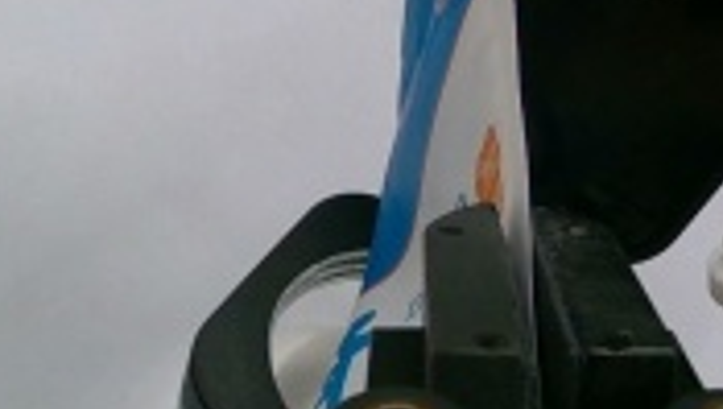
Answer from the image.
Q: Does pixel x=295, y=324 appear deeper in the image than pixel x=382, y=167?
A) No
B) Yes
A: A) No
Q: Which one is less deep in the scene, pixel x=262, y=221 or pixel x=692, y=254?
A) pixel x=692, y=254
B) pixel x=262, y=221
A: B) pixel x=262, y=221
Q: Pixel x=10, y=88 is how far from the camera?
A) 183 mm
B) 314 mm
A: B) 314 mm
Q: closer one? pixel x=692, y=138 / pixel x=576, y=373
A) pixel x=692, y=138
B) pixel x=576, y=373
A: B) pixel x=576, y=373
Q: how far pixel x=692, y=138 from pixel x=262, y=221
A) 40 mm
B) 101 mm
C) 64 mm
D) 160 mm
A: D) 160 mm
